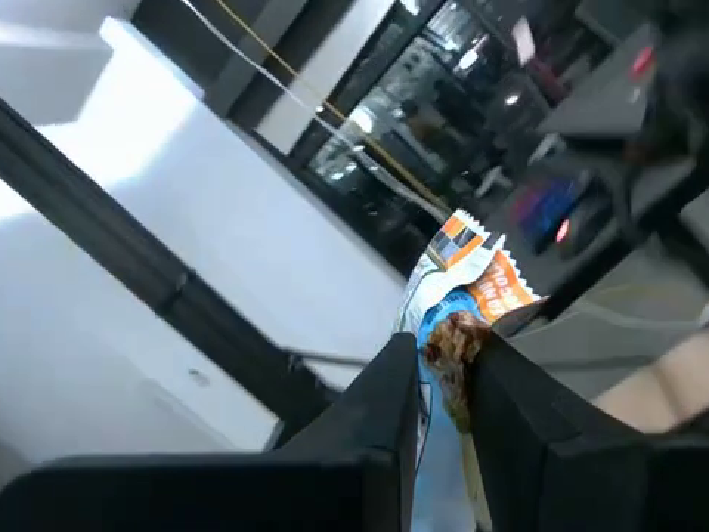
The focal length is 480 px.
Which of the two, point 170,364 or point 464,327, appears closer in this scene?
point 464,327

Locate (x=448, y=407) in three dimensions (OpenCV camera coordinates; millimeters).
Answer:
(19, 29, 97)

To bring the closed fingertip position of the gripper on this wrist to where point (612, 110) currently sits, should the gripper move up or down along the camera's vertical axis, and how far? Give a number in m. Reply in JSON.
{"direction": "up", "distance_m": 0.284}

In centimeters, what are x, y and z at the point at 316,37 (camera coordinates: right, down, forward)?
(-23.5, -145.8, 308.7)

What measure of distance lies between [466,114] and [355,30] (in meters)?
0.89

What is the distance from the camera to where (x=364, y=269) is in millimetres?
3439

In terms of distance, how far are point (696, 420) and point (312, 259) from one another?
2.99 meters

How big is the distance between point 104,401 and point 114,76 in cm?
193.8

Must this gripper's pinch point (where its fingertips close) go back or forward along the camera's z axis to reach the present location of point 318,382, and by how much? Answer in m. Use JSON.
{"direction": "forward", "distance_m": 0.275}

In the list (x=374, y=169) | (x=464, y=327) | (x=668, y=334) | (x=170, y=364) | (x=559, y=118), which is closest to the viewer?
(x=464, y=327)

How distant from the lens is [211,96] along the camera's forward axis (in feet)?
10.60

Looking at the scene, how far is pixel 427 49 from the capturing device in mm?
3082

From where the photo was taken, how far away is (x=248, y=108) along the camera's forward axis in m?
3.30

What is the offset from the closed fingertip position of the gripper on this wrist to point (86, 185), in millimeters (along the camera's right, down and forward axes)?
(-217, -78, 262)

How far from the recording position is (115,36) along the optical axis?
307.0cm

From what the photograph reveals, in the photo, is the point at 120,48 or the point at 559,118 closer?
the point at 559,118

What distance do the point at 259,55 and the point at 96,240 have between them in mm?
3082

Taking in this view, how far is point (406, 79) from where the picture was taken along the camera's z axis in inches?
124.45

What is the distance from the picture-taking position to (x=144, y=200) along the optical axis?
300.0 centimetres

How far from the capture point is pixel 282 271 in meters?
3.24

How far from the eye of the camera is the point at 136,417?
284.6cm

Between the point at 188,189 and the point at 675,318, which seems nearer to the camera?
the point at 675,318

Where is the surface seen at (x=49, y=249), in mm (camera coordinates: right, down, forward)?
(-1680, -94, 2775)

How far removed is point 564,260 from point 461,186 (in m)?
2.69

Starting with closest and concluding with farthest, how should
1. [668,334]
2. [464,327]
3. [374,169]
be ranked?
[464,327], [668,334], [374,169]

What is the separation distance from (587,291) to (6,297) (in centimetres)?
302.2

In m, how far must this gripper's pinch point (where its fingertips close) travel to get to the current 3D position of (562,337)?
0.67
